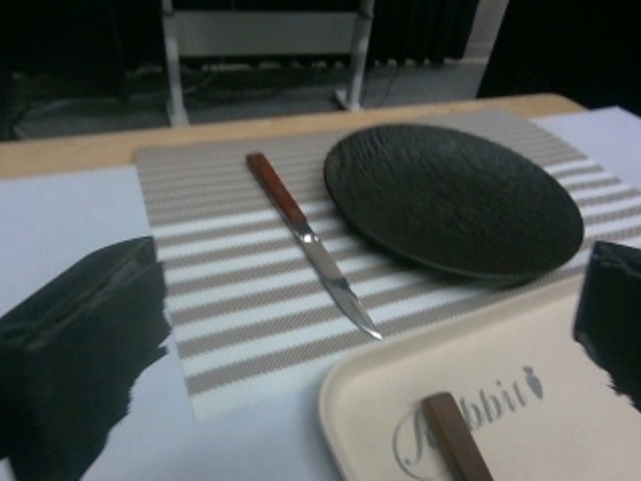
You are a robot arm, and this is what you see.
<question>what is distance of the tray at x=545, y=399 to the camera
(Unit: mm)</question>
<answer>234 mm</answer>
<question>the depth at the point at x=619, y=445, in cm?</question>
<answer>21.9 cm</answer>
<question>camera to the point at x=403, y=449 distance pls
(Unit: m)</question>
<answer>0.206 m</answer>
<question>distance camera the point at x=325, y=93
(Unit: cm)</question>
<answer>206.0 cm</answer>
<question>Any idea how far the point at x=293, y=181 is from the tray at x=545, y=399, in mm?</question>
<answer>242 mm</answer>
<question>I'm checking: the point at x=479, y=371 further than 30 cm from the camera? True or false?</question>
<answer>False</answer>
